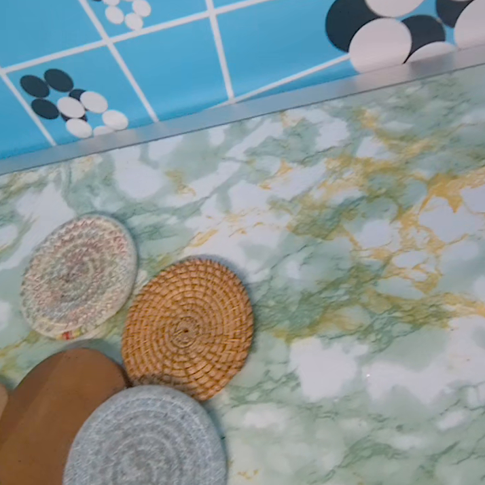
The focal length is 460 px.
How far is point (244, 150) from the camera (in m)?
0.397
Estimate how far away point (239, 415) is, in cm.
30.8
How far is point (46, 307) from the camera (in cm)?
37.3
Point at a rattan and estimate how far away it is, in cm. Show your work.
Position in the image: (188, 328)
Edges: (174, 387), (208, 259)
Span in the image = √((208 − 174)² + (387 − 259)²) = 132 px
Real span ≈ 9.3 cm
Depth = focal length × real span ÷ span in the image = 460 × 9.3 ÷ 132 = 32.4 cm
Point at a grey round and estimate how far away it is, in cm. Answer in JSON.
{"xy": [145, 463], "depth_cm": 30.0}
